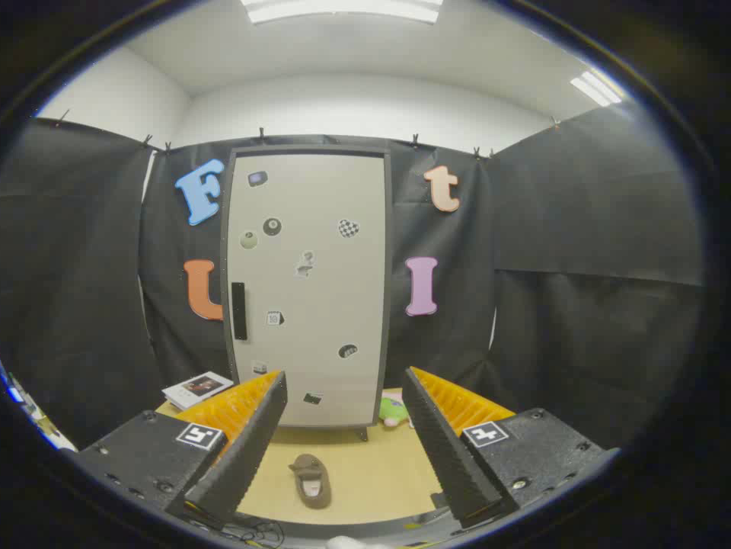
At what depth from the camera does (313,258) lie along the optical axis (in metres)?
0.51

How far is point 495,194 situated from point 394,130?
24.89 inches

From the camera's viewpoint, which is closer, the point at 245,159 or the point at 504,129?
the point at 245,159

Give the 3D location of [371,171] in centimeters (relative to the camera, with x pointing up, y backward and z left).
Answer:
(26.5, -52.2, -1.8)

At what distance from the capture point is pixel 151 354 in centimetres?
83.2

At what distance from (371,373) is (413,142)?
117.8cm

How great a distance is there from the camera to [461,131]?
3.686 feet

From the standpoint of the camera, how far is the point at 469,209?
3.738ft

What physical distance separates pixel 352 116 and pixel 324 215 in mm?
961

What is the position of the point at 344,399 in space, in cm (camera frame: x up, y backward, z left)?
(-36.3, -55.7, 4.5)

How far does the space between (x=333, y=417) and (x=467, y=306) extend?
870 millimetres

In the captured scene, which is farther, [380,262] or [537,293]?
[537,293]

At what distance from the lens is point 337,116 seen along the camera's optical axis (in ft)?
3.39

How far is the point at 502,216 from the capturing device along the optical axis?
1076mm

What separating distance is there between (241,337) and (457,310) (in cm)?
98.9

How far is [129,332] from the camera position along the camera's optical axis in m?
0.72

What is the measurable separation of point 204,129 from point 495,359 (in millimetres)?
2084

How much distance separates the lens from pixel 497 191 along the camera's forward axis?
108.8cm

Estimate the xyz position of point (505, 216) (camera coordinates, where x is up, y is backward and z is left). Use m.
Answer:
(0.325, -1.060, -0.692)

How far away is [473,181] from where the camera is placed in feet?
3.71
